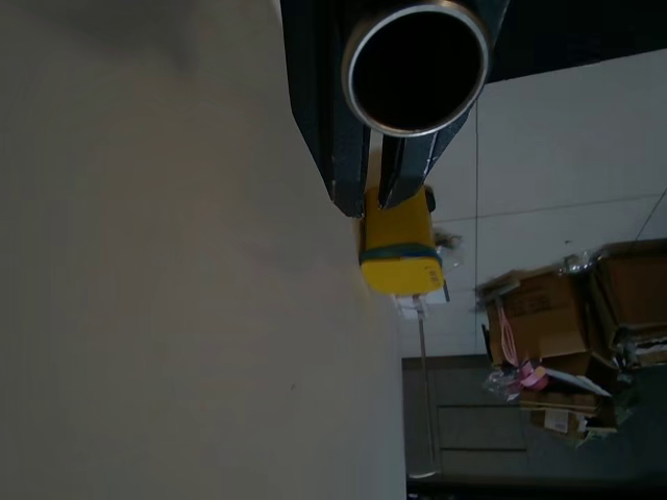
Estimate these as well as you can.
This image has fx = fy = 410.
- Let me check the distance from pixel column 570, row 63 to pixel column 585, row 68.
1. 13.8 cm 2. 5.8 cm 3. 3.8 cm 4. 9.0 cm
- 3
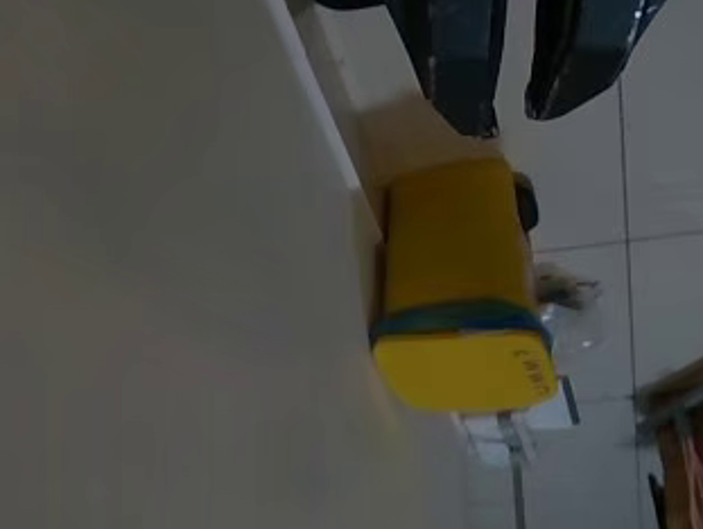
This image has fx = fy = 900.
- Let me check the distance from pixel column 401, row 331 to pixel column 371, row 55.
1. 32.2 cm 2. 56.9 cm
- 1
